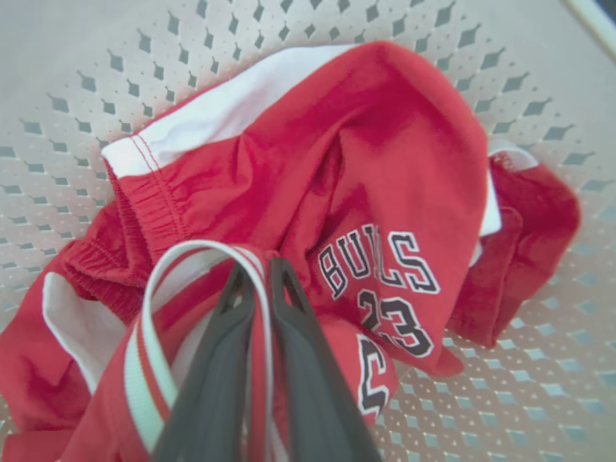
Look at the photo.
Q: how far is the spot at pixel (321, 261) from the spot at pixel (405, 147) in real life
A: 58 mm.
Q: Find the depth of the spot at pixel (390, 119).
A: 111 mm.
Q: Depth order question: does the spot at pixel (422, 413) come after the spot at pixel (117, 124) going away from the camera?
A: Yes.
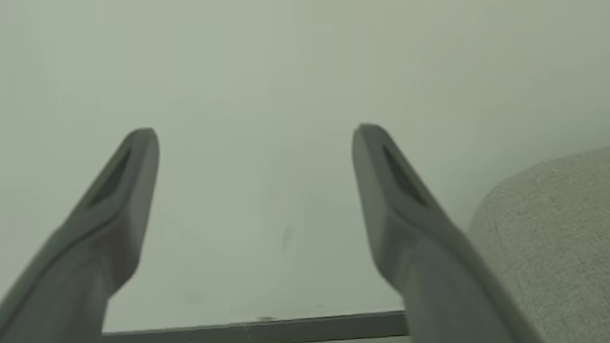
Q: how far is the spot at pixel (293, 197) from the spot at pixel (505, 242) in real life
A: 270 mm.
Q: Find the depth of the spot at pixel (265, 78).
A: 521 mm.
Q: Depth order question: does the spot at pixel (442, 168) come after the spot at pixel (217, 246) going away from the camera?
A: No.
